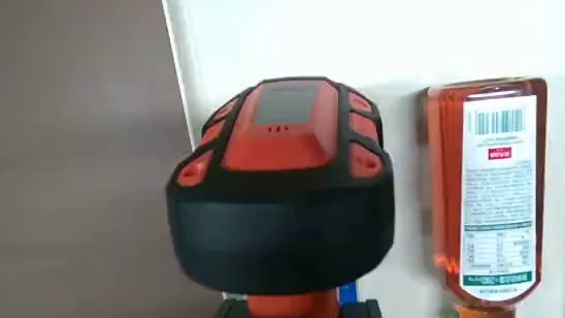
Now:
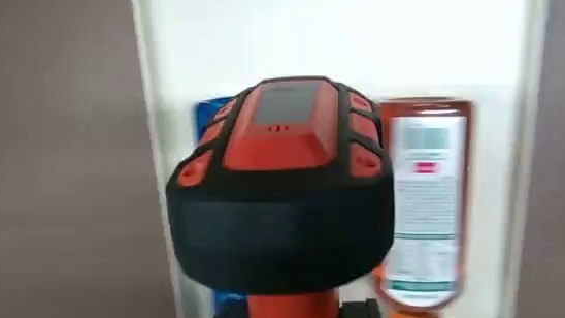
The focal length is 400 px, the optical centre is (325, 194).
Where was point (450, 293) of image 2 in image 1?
[528, 285]
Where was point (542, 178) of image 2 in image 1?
out of view
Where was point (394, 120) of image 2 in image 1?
[460, 105]
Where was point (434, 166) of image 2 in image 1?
[508, 151]
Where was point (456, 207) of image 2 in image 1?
[532, 192]
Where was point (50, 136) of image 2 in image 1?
[82, 155]
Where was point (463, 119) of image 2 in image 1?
[535, 98]
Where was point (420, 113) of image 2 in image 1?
[488, 95]
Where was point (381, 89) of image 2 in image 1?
[431, 75]
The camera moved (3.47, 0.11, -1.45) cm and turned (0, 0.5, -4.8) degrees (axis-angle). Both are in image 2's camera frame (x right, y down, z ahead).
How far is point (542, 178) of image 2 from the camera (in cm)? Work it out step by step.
Same point in image 1: out of view, so can't triangulate
Estimated depth ≈ 28.1 cm
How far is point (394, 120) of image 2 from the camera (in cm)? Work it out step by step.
Same point in image 1: (460, 105)
Lens distortion: small
Without the rotation = (460, 105) rotated by (0, -0.5, 4.8) degrees = (463, 117)
Shift in x = 463 - 394 = 69 px
Pixels from centre = 463 - 325 = 138 px
Depth = (focal length × move right - pixels from centre × move ahead) / shift = (400 × 3.47 - 138 × (-1.45)) / 69 = (1388 - (-200.1)) / 69 = 1588.1 / 69 = 23.0 cm
